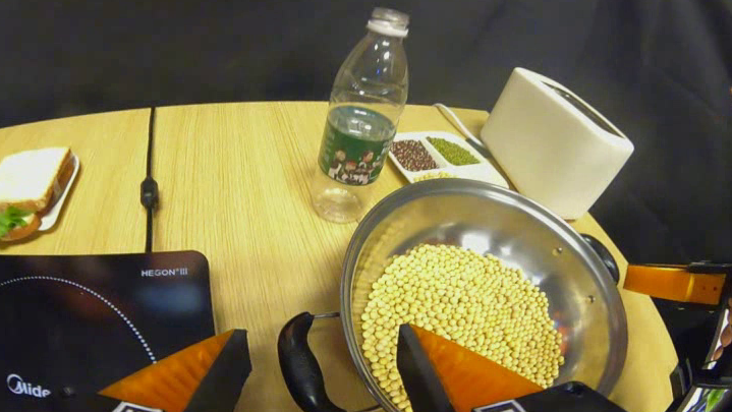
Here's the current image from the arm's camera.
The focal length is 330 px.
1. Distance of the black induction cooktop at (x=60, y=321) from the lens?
5.2 in.
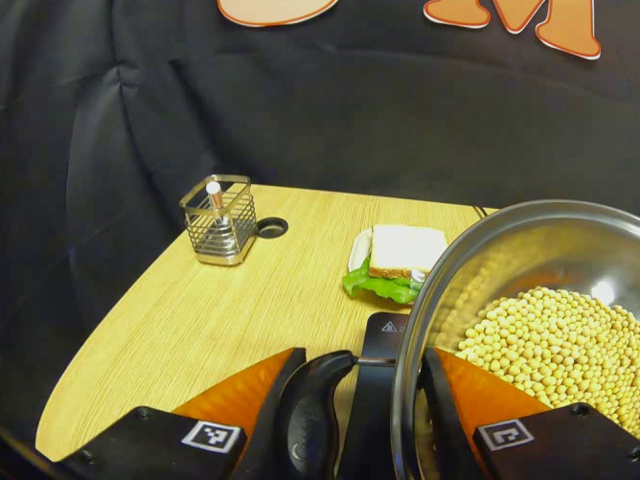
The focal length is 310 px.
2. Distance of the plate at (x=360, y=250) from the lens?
15.3 in.
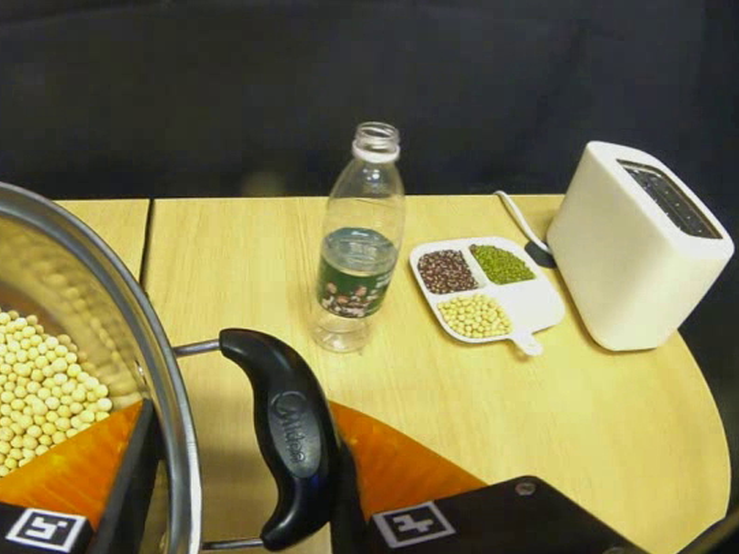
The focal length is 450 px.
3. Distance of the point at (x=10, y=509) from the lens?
2.3 in.
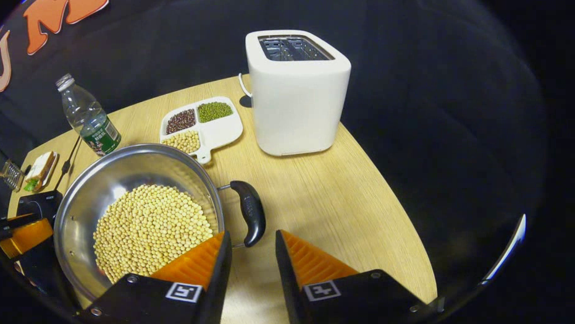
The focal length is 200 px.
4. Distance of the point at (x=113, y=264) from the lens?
6.4 in.
